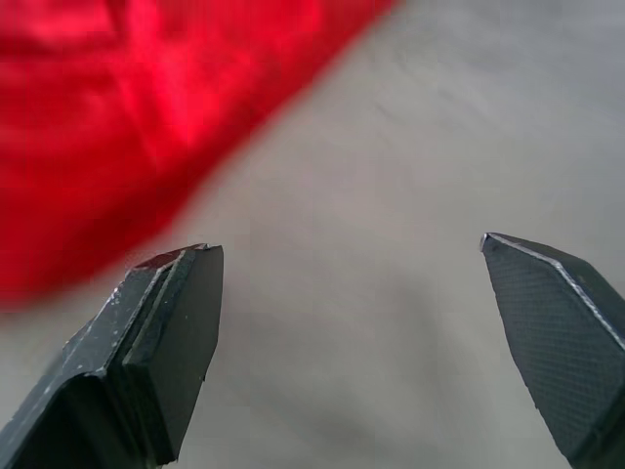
**Let me know the depth of the surface at (262, 73). Answer in cm. Roughly is fine.**
21 cm

**What's the distance to the surface at (348, 261) from the camera position? Answer in cm. Roughly is fine.**
14 cm

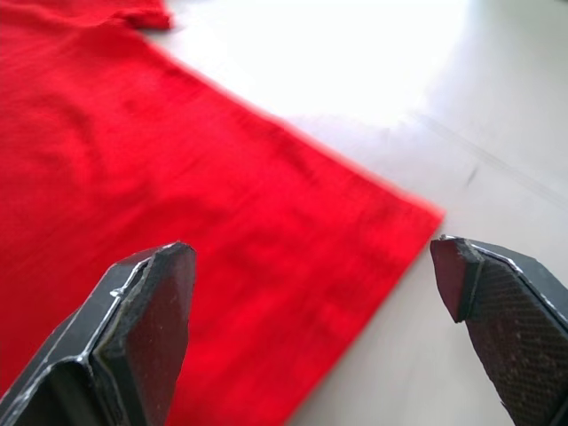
**Let me know the depth of the surface at (414, 250). Answer in cm. Roughly is fine.**
16 cm

**What's the distance to the surface at (175, 33) from the camera position? Answer in cm. Roughly is fine.**
28 cm

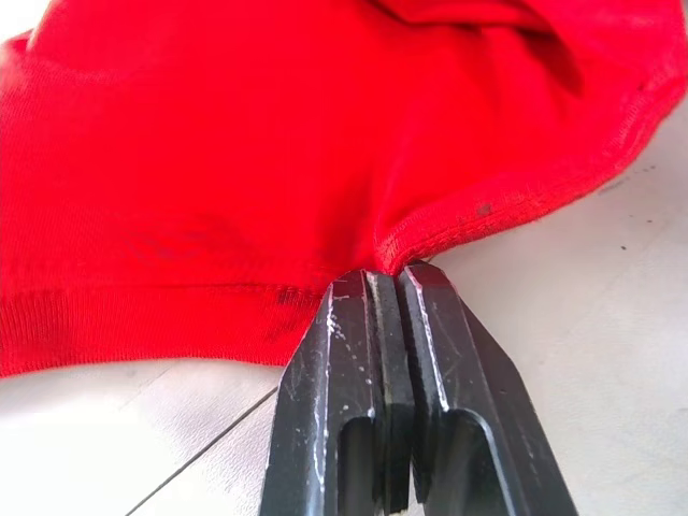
**Let me know the depth of the surface at (457, 16). Answer in cm. Roughly is fine.**
14 cm

**What's the distance to the surface at (487, 350) from the camera position? Answer in cm. Roughly is fine.**
6 cm

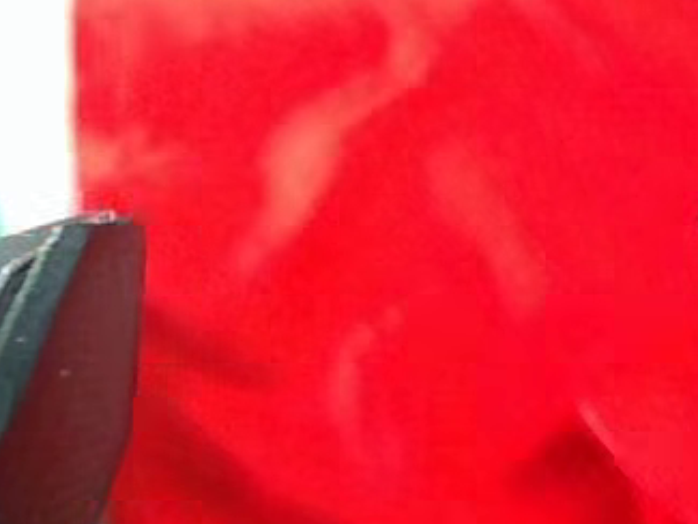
**Let me know the depth of the surface at (44, 121). Answer in cm. Roughly is fine.**
20 cm

**What's the distance to the surface at (263, 48) from the camera position? Answer in cm. Roughly is fine.**
19 cm

